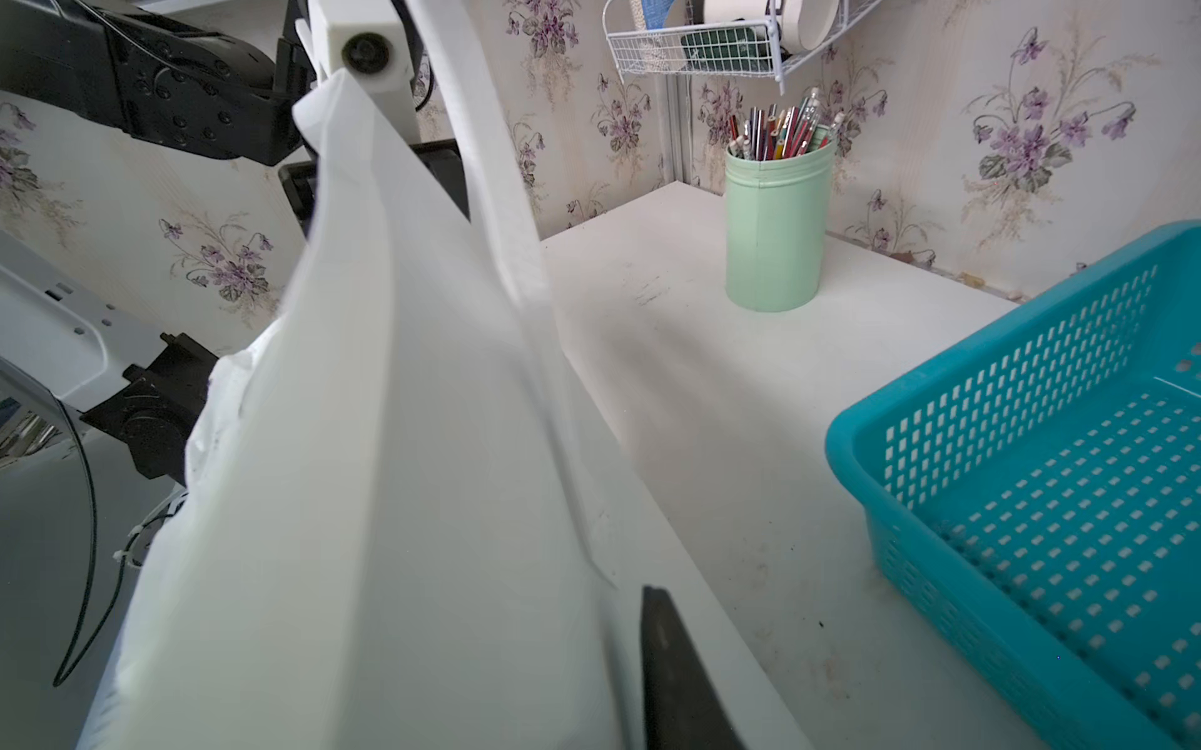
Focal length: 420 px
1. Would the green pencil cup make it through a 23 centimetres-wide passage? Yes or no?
Yes
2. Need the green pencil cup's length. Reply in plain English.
The overall length of the green pencil cup works out to 14.9 centimetres.
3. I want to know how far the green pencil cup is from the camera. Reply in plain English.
The green pencil cup sits 40.0 centimetres from the camera.
